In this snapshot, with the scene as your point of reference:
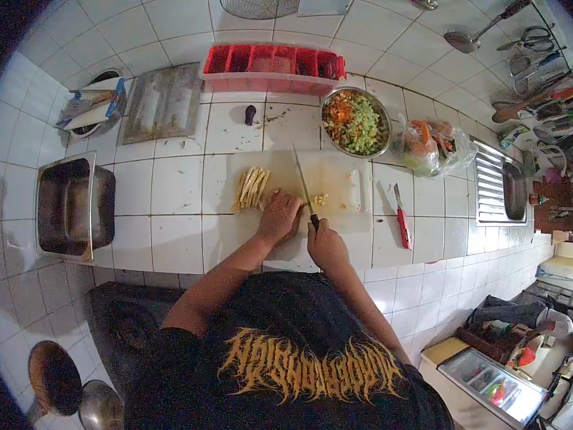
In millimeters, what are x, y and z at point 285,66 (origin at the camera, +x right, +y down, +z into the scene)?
(-11, -394, 489)

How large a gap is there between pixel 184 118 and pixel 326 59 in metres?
0.414

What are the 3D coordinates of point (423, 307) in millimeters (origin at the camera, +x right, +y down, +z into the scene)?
(1267, 856, 1621)

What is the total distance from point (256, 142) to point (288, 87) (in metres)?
0.200

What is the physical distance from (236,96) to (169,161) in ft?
0.841

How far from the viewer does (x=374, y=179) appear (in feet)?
1.943

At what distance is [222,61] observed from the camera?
0.458 metres

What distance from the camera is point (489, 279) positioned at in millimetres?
1804

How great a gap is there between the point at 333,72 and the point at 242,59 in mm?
246

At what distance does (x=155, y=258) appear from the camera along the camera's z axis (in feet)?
1.686

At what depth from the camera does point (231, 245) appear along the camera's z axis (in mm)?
532

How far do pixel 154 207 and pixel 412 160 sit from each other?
2.407 feet

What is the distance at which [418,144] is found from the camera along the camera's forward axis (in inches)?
19.97

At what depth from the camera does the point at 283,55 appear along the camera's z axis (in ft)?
1.562

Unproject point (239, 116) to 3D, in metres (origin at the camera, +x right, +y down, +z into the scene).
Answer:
(-0.129, -0.265, 0.545)

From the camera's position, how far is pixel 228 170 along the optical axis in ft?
1.787

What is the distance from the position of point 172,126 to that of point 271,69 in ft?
0.997

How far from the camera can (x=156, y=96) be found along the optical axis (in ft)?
1.626
